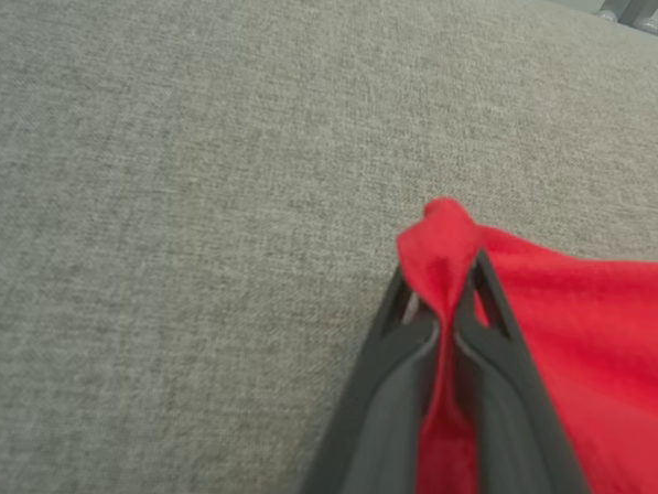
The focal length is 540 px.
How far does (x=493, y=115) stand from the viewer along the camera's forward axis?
0.572 ft

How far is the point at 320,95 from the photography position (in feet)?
0.537

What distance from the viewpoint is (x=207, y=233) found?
0.128 meters

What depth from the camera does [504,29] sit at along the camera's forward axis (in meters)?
0.215

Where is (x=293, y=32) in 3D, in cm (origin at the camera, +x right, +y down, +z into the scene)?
(-1.1, -7.0, 18.0)

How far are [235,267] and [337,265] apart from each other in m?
0.023

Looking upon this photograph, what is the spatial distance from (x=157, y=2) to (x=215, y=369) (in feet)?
0.404

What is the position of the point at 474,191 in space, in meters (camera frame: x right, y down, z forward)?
(0.042, -0.016, 0.150)

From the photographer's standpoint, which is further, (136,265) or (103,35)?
(103,35)

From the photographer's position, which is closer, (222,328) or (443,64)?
(222,328)

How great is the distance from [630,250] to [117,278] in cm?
13.4

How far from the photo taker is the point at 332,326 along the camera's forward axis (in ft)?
0.391

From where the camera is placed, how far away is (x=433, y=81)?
180mm

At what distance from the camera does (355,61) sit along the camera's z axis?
0.178 metres

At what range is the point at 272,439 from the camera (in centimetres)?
10.5

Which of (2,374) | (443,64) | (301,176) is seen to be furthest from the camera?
(443,64)

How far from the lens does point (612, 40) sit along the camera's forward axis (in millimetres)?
231

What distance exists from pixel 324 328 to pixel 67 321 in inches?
1.91

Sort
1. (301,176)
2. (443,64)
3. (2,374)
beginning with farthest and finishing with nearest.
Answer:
(443,64)
(301,176)
(2,374)

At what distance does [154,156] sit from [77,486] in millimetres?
75

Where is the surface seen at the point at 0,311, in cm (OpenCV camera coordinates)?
(-6.0, 1.2, 11.1)

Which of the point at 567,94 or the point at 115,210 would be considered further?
the point at 567,94

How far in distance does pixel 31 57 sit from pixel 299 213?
82 millimetres
